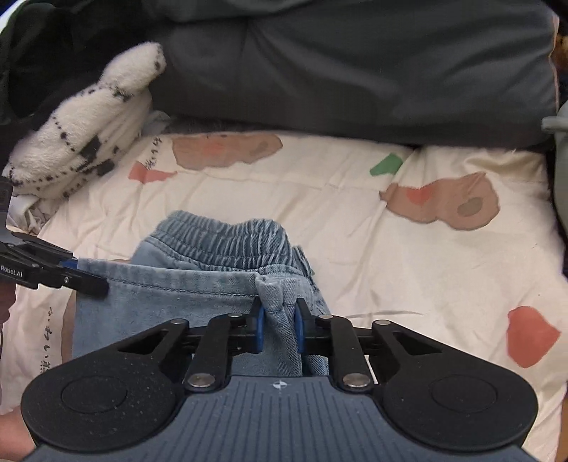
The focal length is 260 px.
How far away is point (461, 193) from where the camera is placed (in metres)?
0.26

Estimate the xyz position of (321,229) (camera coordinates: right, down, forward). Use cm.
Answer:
(3.8, -1.4, 29.0)

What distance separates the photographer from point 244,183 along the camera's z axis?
0.35 metres

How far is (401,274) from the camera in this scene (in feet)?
0.81

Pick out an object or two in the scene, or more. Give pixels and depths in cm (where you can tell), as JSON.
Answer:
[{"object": "bed quilt", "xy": [408, 249], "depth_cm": 26.1}, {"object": "jeans", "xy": [199, 284]}, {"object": "dark pillow", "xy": [355, 71], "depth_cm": 29.1}]

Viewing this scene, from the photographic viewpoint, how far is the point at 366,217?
11.48 inches

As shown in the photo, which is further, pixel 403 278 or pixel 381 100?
pixel 381 100

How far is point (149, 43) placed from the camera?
0.33 m

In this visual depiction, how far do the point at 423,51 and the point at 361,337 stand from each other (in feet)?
1.09

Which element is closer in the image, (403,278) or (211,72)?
(403,278)

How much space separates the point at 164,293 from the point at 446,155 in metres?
0.35

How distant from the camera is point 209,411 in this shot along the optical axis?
4.7 centimetres

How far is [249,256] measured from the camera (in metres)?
0.20

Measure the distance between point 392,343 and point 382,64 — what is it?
1.108ft

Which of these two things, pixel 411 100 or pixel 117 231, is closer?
pixel 411 100

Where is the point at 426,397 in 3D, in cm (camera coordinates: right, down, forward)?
(3.2, 3.6, 4.7)

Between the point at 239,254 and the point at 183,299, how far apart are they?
68 millimetres

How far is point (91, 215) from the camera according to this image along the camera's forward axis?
1.159 ft
